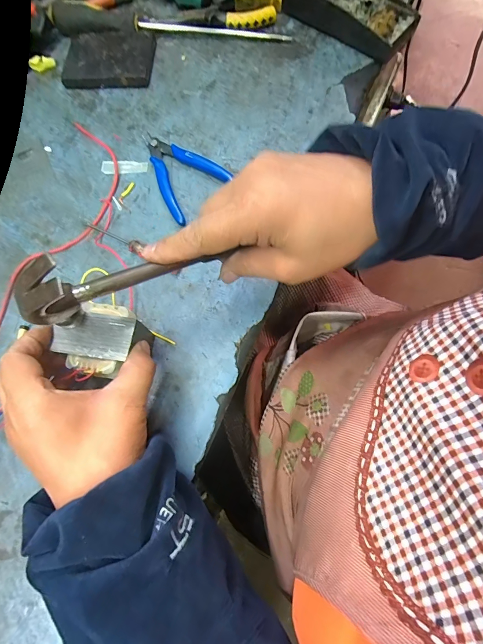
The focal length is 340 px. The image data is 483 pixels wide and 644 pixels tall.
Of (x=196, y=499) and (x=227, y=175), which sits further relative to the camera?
(x=227, y=175)

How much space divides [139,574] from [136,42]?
54.1cm

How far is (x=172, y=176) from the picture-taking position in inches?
14.87

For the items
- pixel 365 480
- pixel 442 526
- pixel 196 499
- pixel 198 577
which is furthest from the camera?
pixel 196 499

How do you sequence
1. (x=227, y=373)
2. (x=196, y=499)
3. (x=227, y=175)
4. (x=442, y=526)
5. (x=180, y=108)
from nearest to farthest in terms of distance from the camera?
(x=442, y=526)
(x=196, y=499)
(x=227, y=373)
(x=227, y=175)
(x=180, y=108)

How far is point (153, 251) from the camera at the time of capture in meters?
0.23

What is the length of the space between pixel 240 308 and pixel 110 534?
0.675 feet

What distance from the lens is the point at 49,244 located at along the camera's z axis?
0.36m

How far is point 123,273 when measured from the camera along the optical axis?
234mm

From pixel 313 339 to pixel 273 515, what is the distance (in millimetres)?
252

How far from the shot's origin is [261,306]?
32.8 centimetres

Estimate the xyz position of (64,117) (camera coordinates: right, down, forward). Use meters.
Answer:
(-0.212, -0.244, 0.404)

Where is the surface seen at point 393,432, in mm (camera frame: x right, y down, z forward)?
(86, 62, 190)

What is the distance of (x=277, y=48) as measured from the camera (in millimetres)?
426

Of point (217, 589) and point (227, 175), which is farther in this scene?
point (227, 175)

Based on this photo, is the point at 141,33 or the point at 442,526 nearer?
the point at 442,526

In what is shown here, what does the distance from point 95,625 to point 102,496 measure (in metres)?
0.07

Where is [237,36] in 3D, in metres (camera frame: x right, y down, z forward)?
(-0.006, -0.365, 0.431)

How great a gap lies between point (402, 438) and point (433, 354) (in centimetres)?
5.0

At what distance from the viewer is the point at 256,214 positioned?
0.19 m

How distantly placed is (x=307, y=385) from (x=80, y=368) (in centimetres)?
20.8

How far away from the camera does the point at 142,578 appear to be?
194mm

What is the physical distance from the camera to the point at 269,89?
0.41 meters
